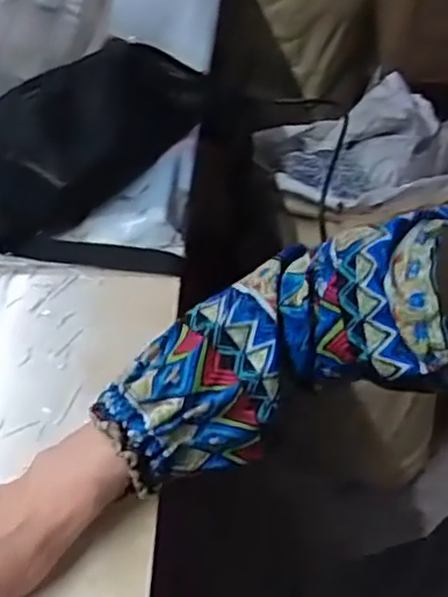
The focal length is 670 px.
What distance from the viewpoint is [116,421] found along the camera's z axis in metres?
0.409

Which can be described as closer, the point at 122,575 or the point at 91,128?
the point at 122,575

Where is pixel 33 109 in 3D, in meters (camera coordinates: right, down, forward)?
(-0.168, -0.166, 0.583)

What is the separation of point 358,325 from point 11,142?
340mm

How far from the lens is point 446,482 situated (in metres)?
1.256

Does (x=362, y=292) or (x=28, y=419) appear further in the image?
(x=28, y=419)

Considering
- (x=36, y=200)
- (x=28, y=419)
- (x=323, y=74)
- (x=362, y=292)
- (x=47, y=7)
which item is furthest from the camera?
(x=323, y=74)

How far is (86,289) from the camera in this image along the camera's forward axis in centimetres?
55.8

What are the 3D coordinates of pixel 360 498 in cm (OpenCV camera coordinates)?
(24.1, 35.4, 120.8)

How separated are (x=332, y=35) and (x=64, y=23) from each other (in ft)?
2.173

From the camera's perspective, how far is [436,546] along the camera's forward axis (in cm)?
59.5

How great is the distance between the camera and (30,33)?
682mm

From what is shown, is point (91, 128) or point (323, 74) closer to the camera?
point (91, 128)

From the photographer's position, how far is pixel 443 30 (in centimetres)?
91.4

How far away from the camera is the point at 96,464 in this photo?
398 mm

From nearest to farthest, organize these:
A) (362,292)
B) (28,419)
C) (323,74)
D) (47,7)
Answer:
1. (362,292)
2. (28,419)
3. (47,7)
4. (323,74)

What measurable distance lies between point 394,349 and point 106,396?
0.597 feet

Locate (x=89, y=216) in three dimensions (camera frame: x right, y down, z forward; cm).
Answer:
(-12.4, -7.6, 61.5)

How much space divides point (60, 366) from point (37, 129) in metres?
0.216

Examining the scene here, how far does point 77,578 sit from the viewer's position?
409 millimetres

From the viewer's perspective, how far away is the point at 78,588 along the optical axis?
40.7 cm

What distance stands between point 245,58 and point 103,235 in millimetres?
705

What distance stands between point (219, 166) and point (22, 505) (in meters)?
0.591
